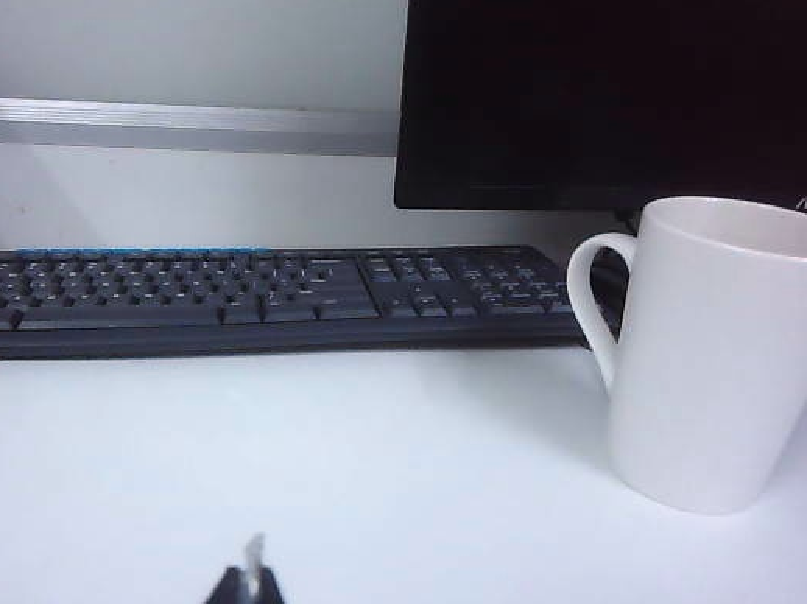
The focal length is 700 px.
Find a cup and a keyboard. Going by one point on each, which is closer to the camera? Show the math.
Cup: pixel (704, 372), depth ≈ 28.5 cm
Keyboard: pixel (22, 302), depth ≈ 41.3 cm
Comparison: 28.5 < 41.3
Closer to the camera: cup
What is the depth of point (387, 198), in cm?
60.7
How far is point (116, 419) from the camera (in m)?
0.350
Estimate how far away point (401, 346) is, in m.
0.437
